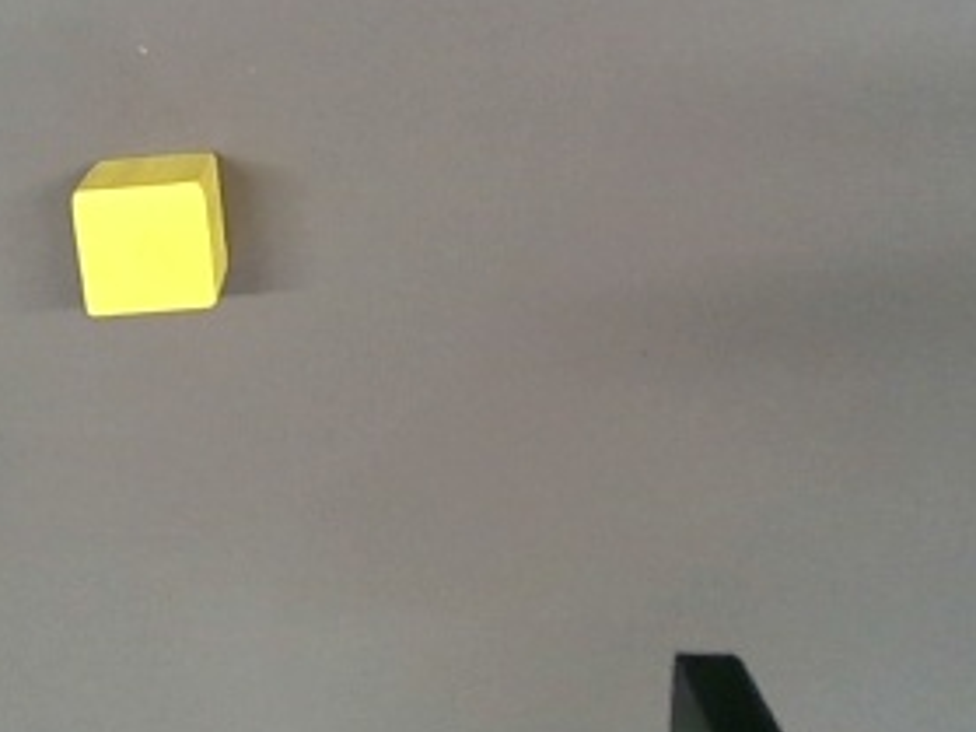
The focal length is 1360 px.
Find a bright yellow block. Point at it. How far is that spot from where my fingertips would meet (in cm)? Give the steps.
Where the fingertips would meet: at (287, 688), depth ≈ 16.4 cm
Bright yellow block: at (145, 215), depth ≈ 49.5 cm
Ahead = object depth - fingertip depth = 49.5 - 16.4 = 33.1 cm
Right of the fingertips ≈ -7.3 cm
Down from the fingertips ≈ -5.2 cm
Total distance = √(ahead² + right² + down²) = √(33.1² + (-7.3)² + (-5.2)²) = 34.3 cm
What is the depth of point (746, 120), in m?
0.537
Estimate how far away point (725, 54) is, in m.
0.530
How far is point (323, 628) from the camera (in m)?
0.599
